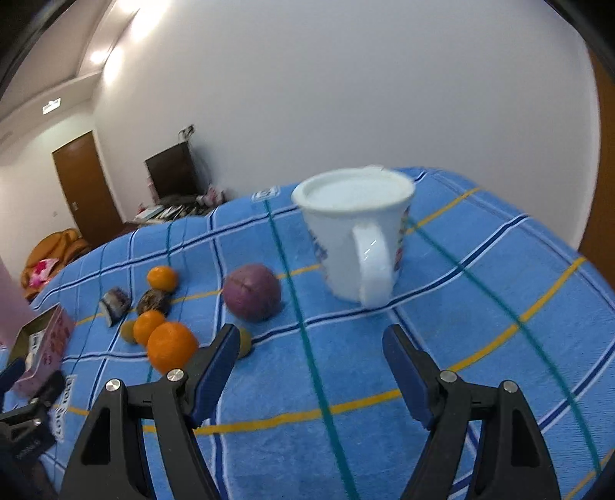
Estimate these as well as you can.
<question>If the camera's axes are x right, y up, z backward, what are the coordinates of the white enamel mug relative to the camera, in millimetres?</question>
<answer>30, 35, -149</answer>
